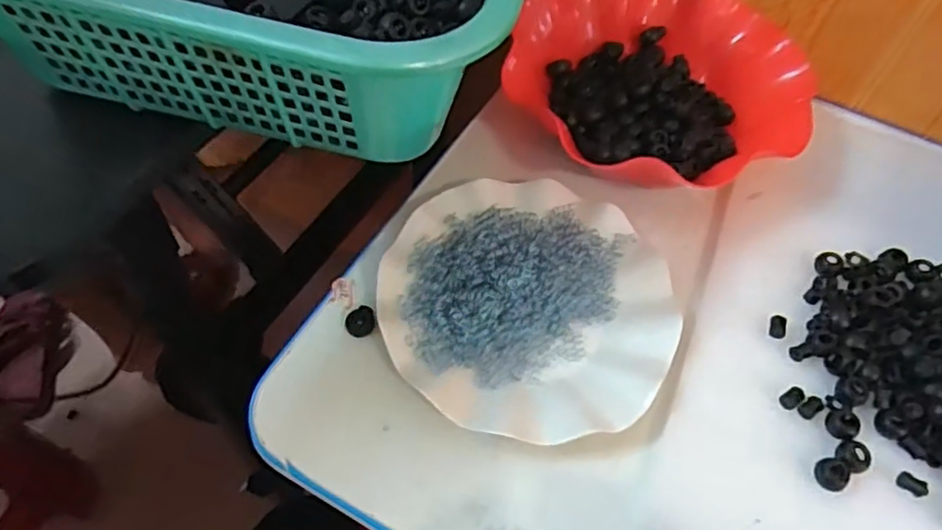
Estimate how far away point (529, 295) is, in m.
0.398
